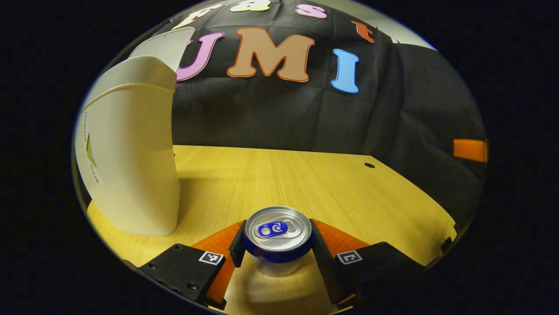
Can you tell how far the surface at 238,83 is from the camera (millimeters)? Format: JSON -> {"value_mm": 443}
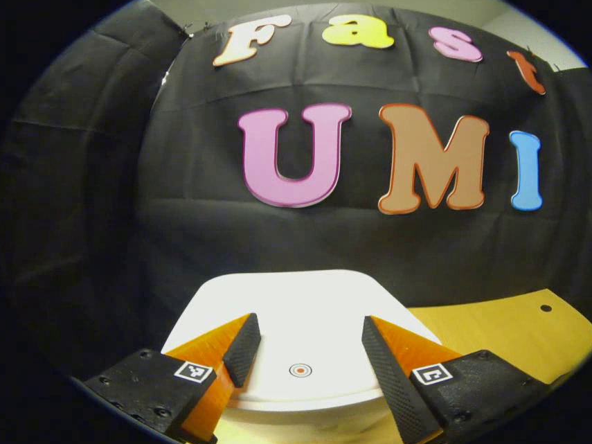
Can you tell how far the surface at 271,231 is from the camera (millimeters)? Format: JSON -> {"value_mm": 592}
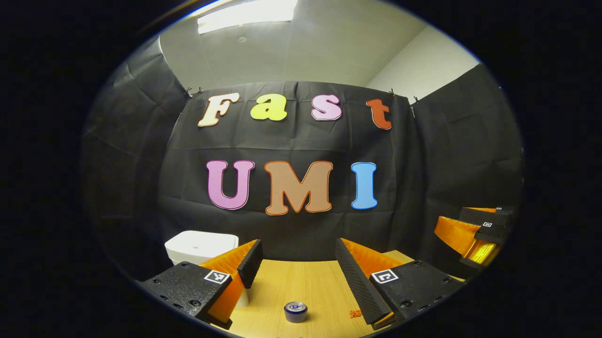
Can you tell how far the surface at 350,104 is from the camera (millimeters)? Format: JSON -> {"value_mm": 797}
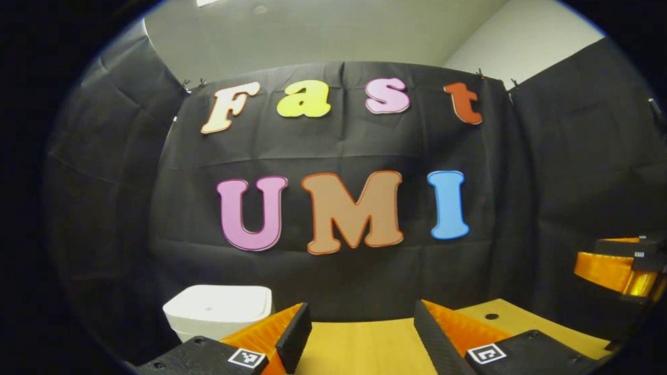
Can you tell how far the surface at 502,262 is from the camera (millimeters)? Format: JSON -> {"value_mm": 550}
